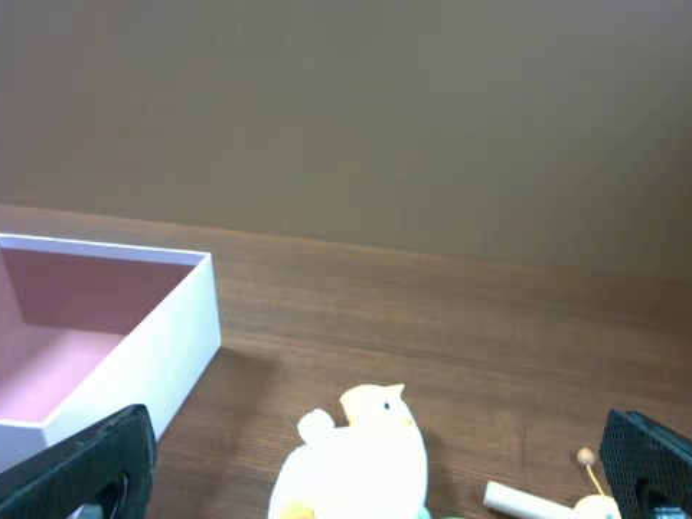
how much do we shift the wrist sideways to center the fingers on the box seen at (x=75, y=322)
I need it in m. No need to be exact. 0.29 m left
If the end effector travels 0.1 m straight along where it's pointed, does it stop short of the box? (yes/no) yes
